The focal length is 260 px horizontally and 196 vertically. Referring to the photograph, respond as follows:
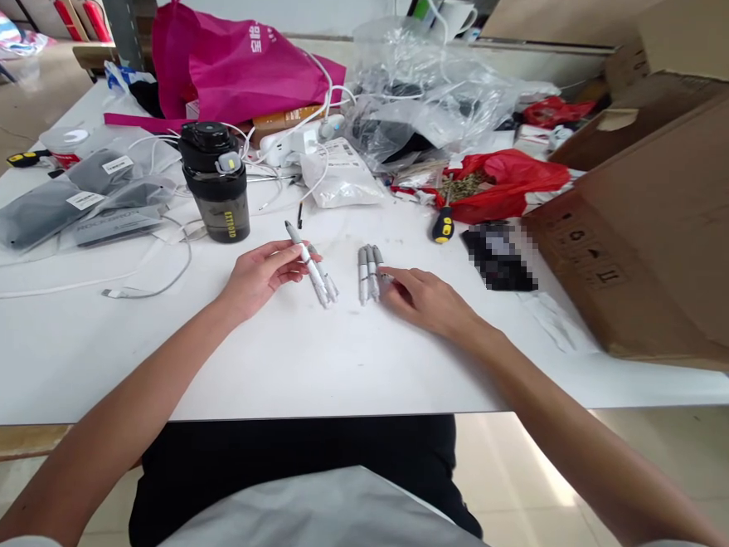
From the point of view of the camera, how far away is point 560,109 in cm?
96.4

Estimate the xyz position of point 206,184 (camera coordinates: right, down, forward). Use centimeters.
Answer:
(-20.1, -15.6, 29.4)

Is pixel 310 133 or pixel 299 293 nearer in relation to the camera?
pixel 299 293

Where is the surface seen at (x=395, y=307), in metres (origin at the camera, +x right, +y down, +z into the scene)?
(0.040, 0.065, 0.415)

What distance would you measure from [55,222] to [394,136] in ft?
2.186

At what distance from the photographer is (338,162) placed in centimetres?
53.8

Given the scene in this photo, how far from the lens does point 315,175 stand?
0.516 metres

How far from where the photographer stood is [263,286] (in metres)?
0.291

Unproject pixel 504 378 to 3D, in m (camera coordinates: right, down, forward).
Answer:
(0.159, 0.168, 0.385)

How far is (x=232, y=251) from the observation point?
0.407 m

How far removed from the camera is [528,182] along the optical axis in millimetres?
553

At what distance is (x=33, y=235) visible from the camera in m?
0.277

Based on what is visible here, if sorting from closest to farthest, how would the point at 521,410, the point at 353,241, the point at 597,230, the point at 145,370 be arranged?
1. the point at 145,370
2. the point at 521,410
3. the point at 353,241
4. the point at 597,230

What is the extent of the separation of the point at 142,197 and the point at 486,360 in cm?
60.9

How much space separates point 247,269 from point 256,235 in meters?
0.186

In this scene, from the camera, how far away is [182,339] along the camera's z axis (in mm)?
244

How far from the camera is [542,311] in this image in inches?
21.40

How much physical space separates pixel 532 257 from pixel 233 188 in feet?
1.820

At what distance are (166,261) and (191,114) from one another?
45.9 centimetres

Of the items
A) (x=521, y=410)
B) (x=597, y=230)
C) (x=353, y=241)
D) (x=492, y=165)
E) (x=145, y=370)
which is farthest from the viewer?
(x=492, y=165)

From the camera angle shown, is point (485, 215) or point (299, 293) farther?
point (485, 215)

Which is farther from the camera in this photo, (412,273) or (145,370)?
(412,273)

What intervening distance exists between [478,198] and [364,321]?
37.6cm
